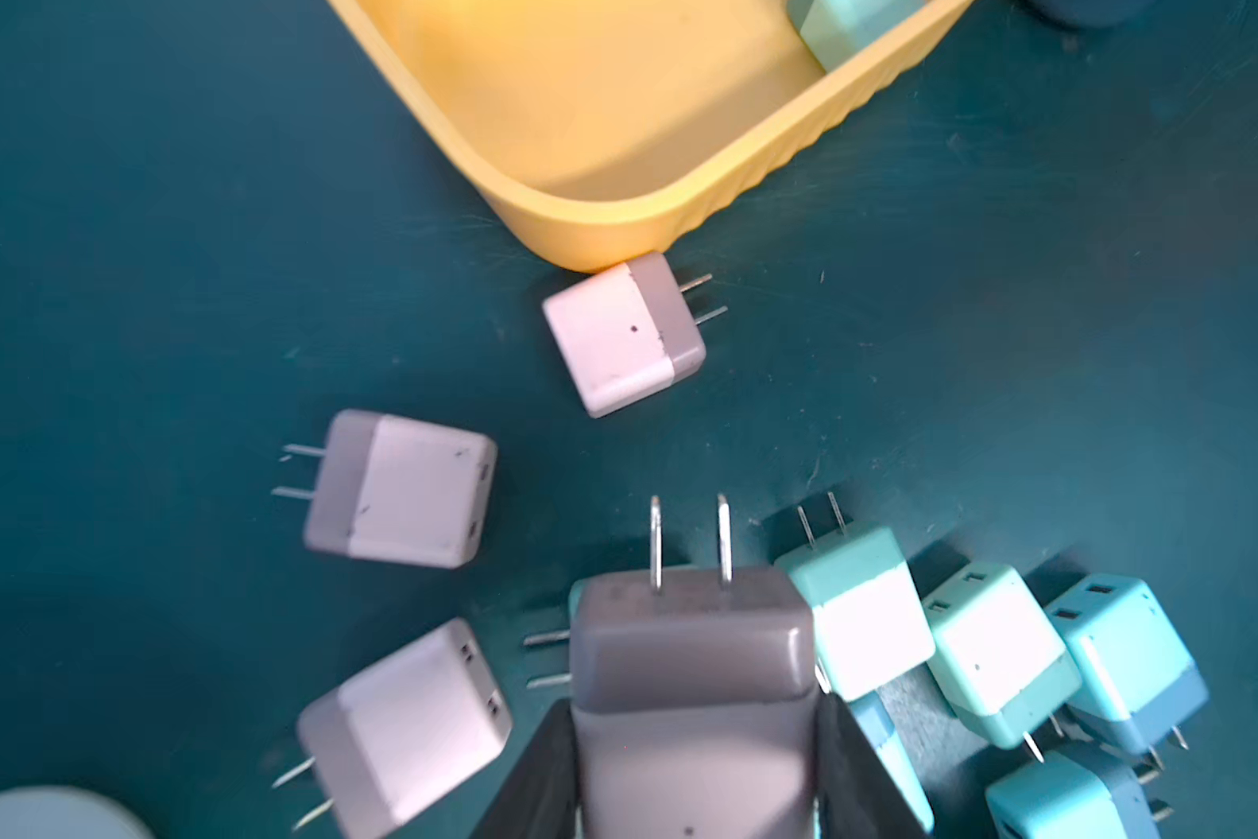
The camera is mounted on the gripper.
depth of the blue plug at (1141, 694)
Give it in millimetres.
about 189 mm

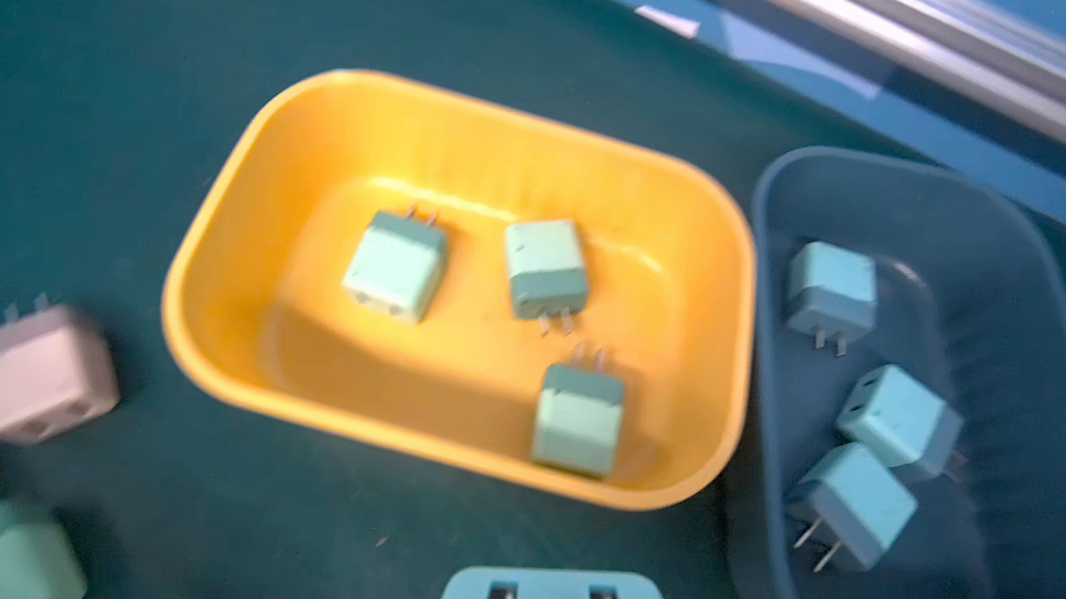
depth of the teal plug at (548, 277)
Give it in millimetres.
about 264 mm

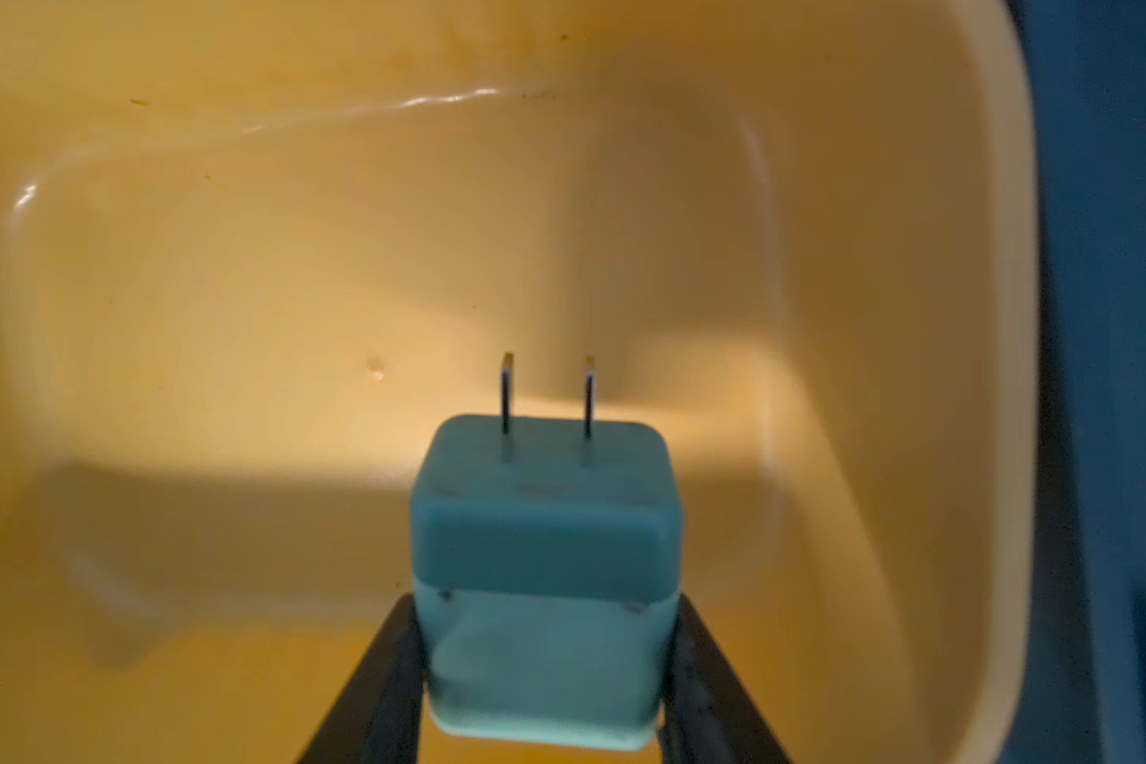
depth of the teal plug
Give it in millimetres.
about 75 mm

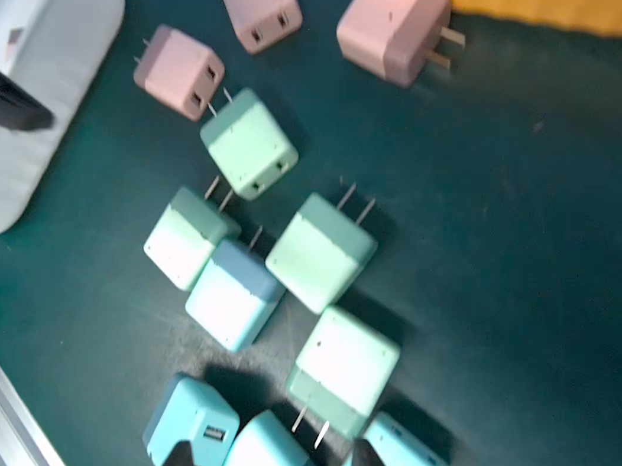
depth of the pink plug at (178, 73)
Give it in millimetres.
about 253 mm

